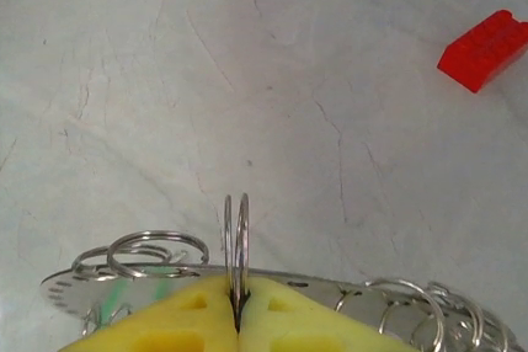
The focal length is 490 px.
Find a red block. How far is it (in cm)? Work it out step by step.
Position in the image: (499, 40)
Endpoints: (471, 30), (503, 69)
Span in pixels = √((503 - 471)² + (69 - 30)²) = 50 px
True span ≈ 3.4 cm
Depth = focal length · true span / span in pixels = 490 · 3.4 / 50 = 33.3 cm
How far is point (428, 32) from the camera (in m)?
0.355
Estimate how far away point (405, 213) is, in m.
0.262
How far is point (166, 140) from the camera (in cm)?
28.9
